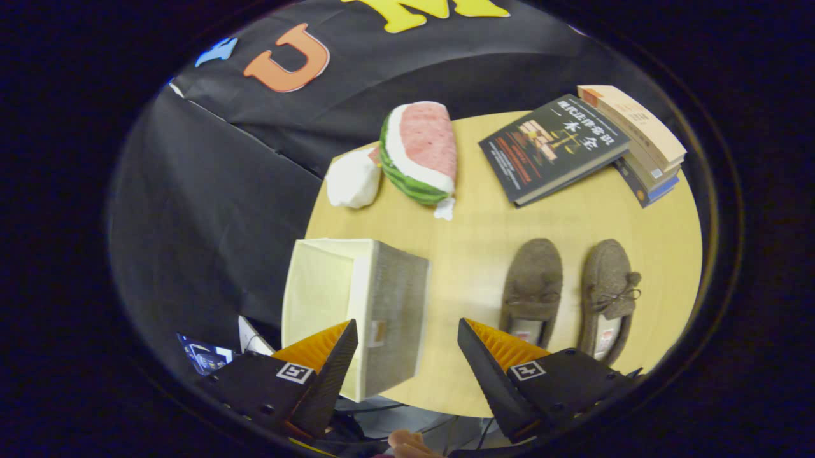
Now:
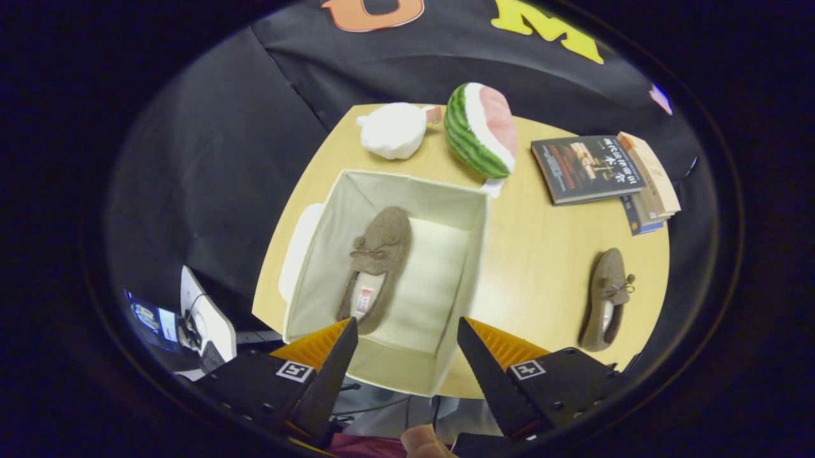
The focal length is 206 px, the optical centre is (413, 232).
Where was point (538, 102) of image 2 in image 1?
[486, 89]
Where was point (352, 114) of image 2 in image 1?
[332, 167]
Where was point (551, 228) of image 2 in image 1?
[517, 235]
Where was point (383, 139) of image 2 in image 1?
[341, 194]
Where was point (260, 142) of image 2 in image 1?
[272, 207]
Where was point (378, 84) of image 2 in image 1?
[344, 131]
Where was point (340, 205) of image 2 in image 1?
[306, 263]
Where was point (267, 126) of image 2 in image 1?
[272, 193]
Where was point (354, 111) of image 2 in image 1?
[334, 163]
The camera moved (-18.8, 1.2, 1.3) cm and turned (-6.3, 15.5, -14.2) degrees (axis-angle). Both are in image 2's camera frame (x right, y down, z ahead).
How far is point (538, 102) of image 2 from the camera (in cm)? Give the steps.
Match in image 1: (486, 89)
Lens distortion: too large to triangulate
Estimated depth ≈ 42.1 cm
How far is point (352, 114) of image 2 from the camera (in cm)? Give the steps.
Match in image 1: (332, 167)
Lens distortion: too large to triangulate
Estimated depth ≈ 56.5 cm
